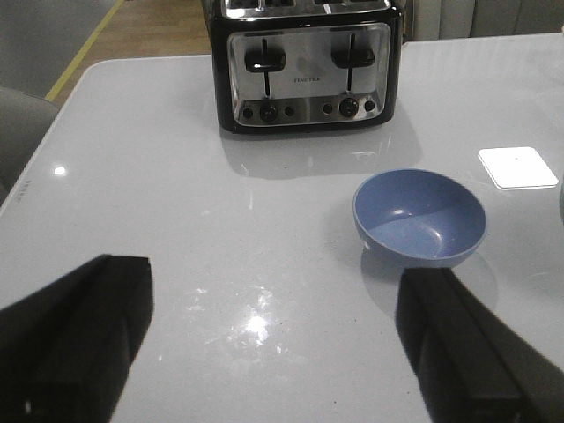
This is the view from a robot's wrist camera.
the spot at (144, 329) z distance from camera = 103 millimeters
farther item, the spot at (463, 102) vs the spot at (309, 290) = the spot at (463, 102)
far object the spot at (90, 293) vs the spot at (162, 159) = the spot at (162, 159)
